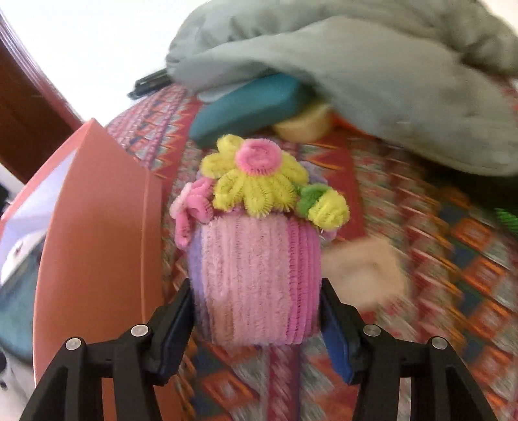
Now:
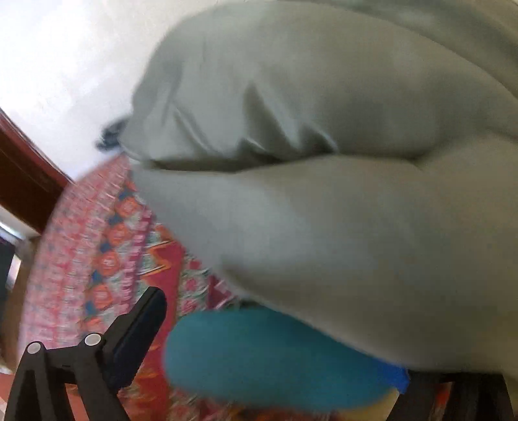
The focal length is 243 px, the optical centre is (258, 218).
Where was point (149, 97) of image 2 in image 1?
[183, 37]
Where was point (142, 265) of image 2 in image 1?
[171, 120]
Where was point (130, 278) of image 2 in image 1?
[162, 128]
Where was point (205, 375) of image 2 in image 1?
[205, 122]
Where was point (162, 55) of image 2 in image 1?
[189, 21]
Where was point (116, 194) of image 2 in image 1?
[150, 106]
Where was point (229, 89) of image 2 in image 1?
[223, 22]
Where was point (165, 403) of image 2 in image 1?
[174, 170]
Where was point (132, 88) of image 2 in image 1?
[160, 51]
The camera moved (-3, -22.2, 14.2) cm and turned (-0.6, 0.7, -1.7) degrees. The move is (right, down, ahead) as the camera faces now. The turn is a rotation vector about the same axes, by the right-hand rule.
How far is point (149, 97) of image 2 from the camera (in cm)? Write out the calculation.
In image 1: (183, 37)
Lens distortion: too large to triangulate
Estimated depth ≈ 18.2 cm
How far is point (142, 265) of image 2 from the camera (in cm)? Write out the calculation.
In image 1: (171, 120)
Lens distortion: too large to triangulate
Estimated depth ≈ 22.3 cm
